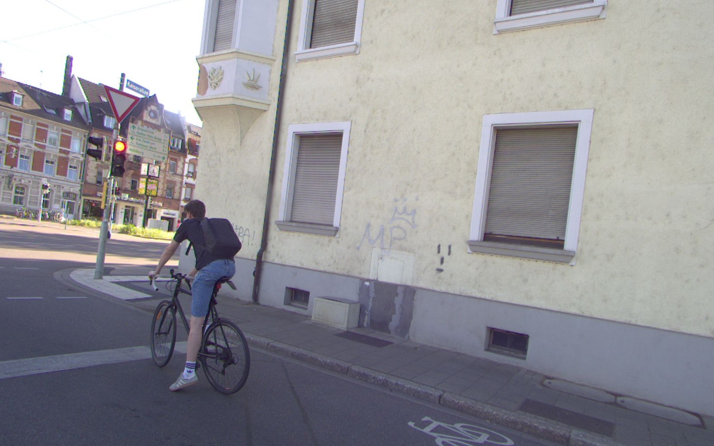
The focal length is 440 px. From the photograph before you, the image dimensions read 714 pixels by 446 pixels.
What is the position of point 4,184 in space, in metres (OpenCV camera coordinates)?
(-38.44, -4.00, 48.82)

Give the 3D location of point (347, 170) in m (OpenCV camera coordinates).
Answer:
(-0.16, -0.93, 8.18)

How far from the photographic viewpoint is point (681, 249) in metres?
5.39

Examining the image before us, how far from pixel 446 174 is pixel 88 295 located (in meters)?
7.05

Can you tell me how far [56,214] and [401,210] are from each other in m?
53.4

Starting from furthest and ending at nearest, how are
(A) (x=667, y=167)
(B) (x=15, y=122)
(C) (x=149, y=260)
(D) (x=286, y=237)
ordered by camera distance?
(B) (x=15, y=122) > (C) (x=149, y=260) > (D) (x=286, y=237) > (A) (x=667, y=167)

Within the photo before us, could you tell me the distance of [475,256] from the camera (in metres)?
6.76

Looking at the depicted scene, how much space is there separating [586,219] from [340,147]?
4494mm

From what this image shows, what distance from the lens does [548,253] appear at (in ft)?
19.9

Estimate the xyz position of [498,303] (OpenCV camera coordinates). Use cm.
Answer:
(210, 115, 638)

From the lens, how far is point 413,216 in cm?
736

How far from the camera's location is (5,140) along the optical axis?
48.5 meters

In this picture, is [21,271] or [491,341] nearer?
[491,341]

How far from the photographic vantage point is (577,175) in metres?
6.09

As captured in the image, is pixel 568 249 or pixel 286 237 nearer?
pixel 568 249

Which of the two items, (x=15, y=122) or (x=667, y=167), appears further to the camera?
(x=15, y=122)

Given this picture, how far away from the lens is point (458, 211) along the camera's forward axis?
6.97 meters

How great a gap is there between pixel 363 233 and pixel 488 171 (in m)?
2.41

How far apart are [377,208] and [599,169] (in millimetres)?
3476

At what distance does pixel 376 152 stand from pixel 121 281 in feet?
22.3

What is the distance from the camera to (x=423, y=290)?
7.10 m

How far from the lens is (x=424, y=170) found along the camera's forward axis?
290 inches

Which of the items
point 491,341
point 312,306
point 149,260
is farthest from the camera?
point 149,260
